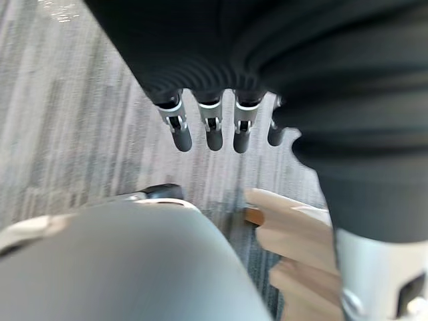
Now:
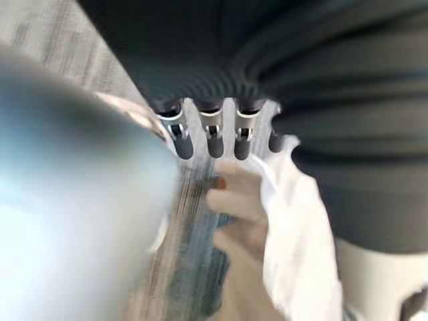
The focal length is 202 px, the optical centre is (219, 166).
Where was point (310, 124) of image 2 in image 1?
on the gripper
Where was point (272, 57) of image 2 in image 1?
on the gripper
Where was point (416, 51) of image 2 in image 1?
on the gripper
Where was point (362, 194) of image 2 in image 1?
on the gripper
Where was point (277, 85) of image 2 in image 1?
on the gripper
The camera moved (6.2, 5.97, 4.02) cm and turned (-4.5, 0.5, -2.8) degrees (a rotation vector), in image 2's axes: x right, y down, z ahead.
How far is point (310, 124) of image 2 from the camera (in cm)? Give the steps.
Same point in image 1: it moves with the camera, so can't triangulate
Depth by eye ≈ 6.1 cm
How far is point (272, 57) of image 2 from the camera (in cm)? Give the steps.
Same point in image 1: it moves with the camera, so can't triangulate
Depth by eye ≈ 5.7 cm
